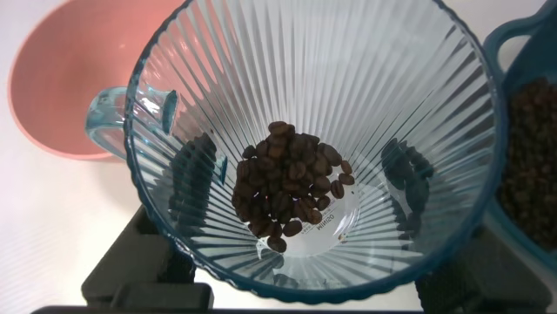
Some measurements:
Prompt: What depth would a depth sensor at the camera report for the point at (69, 135) in inches? Leave out the unit.
Response: 8

Prompt: What distance is the point at (16, 245) from the camera at in inches? Leave out the unit.
Response: 9

Prompt: please estimate depth for the point at (65, 63)
Report lengths in inches. Leave out the unit.
Response: 9

Prompt: The point at (496, 277) or the point at (44, 141): which one is nearer the camera?
Response: point at (496, 277)

Prompt: How far away from the viewer does the point at (31, 166) sit in inches? Leave out the unit.
Response: 10

Prompt: Estimate depth: the point at (504, 19). Report lengths in inches. Leave out the unit.
Response: 11

Prompt: How far is the point at (31, 166) away from the point at (504, 19) in inches? Leave out the unit.
Response: 19

